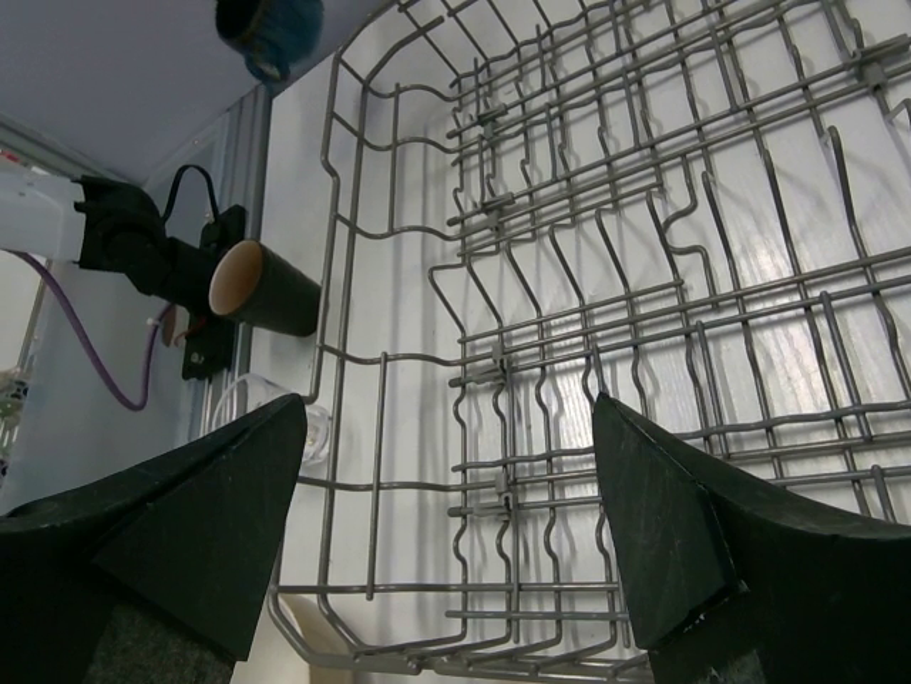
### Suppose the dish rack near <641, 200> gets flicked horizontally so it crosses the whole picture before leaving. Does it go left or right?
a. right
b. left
b

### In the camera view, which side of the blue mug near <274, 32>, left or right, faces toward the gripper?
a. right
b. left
a

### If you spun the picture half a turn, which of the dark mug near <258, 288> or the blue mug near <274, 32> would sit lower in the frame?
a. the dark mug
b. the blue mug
b

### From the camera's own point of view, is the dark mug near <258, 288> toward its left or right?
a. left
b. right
a

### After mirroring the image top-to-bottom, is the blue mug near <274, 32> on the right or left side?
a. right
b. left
b

